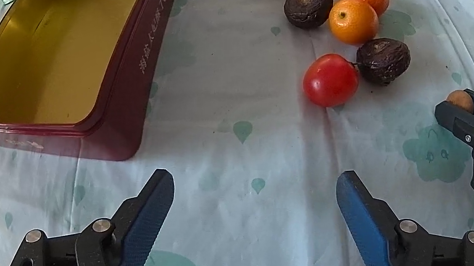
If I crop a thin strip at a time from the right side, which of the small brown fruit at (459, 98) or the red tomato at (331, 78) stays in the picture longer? the red tomato
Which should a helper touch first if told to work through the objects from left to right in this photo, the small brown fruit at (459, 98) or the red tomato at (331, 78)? the red tomato
